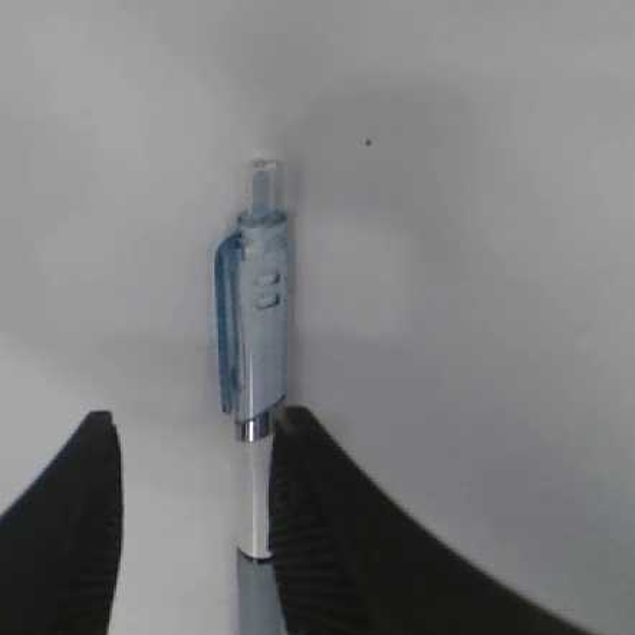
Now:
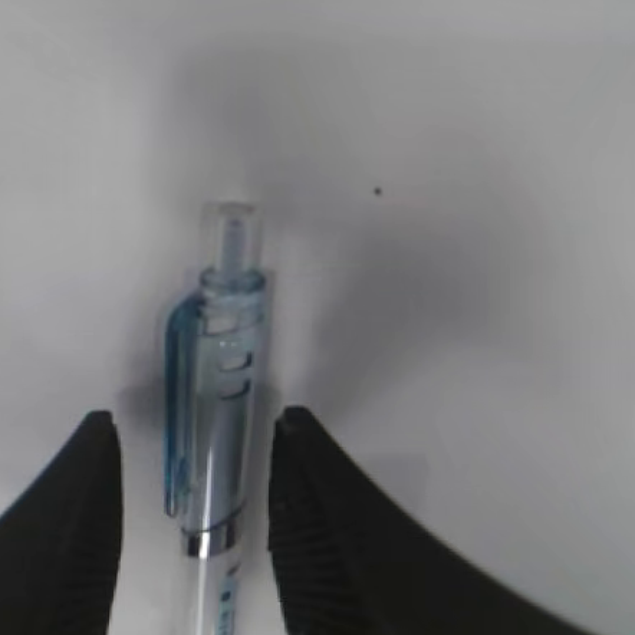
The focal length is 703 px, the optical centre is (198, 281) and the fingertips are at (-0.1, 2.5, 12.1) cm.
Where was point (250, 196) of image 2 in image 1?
[273, 153]
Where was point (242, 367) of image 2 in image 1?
[272, 283]
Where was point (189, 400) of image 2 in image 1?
[235, 315]
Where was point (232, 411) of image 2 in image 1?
[267, 319]
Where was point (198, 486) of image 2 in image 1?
[245, 383]
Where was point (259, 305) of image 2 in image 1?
[283, 234]
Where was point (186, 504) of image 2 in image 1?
[237, 402]
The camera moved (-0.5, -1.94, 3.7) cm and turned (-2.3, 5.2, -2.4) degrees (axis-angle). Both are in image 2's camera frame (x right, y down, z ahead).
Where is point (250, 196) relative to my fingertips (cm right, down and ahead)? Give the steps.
Same point in image 1: (273, 153)
Lens distortion: small
With the camera's turn undone = (273, 153) rotated by (2.3, -5.2, 2.4) degrees = (215, 126)
Parallax in y = 126 - 196 = -70 px
Pixels from centre = 126 - 281 = -155 px
Depth = (focal length * move down - pixels from centre * move ahead) / parallax = (703 * (-1.94) - (-155) * 3.7) / (-70) = (-1363.82 - (-573.5)) / (-70) = -790.32 / (-70) = 11.3 cm
Right of the camera = (x - centre x) * depth / focal length = (250 - 198) * 11.3 / 703 = 0.8 cm
Down from the camera = (y - centre y) * depth / focal length = (196 - 281) * 11.3 / 703 = -1.4 cm
From the fingertips = (right, down, depth) - fingertips = (0.8, -1.4, 11.3) - (-0.1, 2.5, 12.1) = (0.9, -3.9, -0.8) cm
Would closing now pinch that exact spot? no
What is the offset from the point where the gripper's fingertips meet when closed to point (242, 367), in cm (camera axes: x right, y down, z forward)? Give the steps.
Same point in image 1: (272, 283)
Lens distortion: small
With the camera's turn undone = (272, 283) rotated by (2.3, -5.2, 2.4) degrees = (208, 257)
Parallax in y = 257 - 367 = -110 px
Pixels from centre = 257 - 281 = -24 px
Depth = (focal length * move down - pixels from centre * move ahead) / parallax = (703 * (-1.94) - (-24) * 3.7) / (-110) = (-1363.82 - (-88.8)) / (-110) = -1275.02 / (-110) = 11.6 cm
Right of the camera = (x - centre x) * depth / focal length = (242 - 198) * 11.6 / 703 = 0.7 cm
Down from the camera = (y - centre y) * depth / focal length = (367 - 281) * 11.6 / 703 = 1.4 cm
From the fingertips = (right, down, depth) - fingertips = (0.7, 1.4, 11.6) - (-0.1, 2.5, 12.1) = (0.8, -1.1, -0.5) cm
Would closing now pinch that exact spot? maybe
